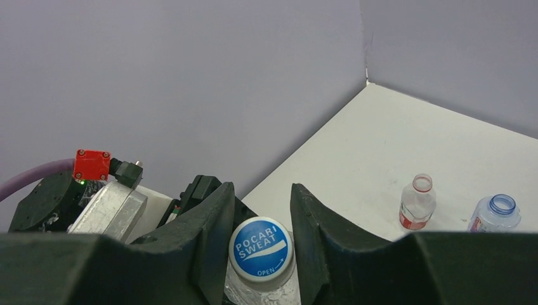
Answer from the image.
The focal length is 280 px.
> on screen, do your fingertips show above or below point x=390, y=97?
below
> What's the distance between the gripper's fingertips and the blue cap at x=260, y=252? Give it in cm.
3.8 cm
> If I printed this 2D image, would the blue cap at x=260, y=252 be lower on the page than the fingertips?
yes
